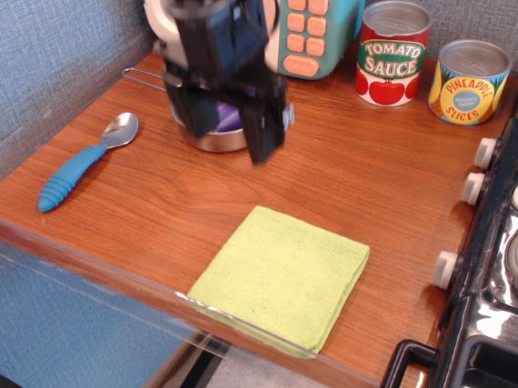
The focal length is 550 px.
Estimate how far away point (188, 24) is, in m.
0.307
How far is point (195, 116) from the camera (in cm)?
37.7
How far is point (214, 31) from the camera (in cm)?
30.2
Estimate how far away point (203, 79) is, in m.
0.329
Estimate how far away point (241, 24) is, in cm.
31.8
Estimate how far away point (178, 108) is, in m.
0.369
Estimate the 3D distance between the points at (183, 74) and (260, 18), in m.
0.064
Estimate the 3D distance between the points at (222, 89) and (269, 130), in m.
0.041
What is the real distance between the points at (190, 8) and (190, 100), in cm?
8.4
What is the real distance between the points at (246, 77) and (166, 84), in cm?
6.6
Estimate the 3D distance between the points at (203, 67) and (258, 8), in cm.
4.8
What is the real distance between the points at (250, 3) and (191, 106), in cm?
8.4
